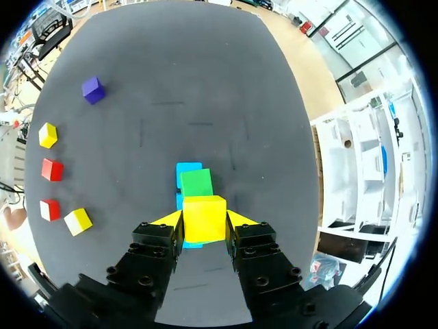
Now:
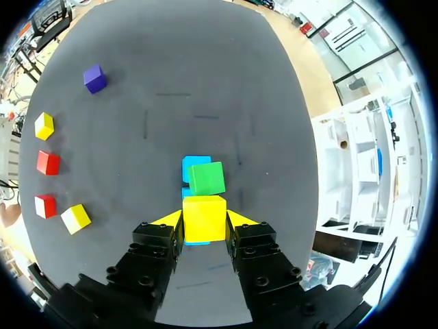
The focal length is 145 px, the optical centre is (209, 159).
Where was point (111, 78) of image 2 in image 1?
[109, 89]
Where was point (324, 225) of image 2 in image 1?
[329, 226]
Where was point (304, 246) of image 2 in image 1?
[304, 249]
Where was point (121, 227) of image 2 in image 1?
[121, 229]
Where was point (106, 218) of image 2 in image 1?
[106, 221]
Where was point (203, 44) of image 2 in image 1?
[198, 51]
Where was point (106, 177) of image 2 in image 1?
[106, 183]
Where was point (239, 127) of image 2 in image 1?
[233, 131]
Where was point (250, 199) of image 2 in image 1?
[245, 203]
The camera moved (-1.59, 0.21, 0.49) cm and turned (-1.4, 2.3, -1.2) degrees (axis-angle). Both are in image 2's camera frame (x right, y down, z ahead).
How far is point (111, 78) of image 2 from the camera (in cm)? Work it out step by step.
Match in image 1: (109, 89)
Lens distortion: too large to triangulate
Depth ≈ 16.8 cm
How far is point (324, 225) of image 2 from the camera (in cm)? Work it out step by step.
Match in image 1: (329, 226)
Lens distortion: too large to triangulate
Depth ≈ 102.9 cm
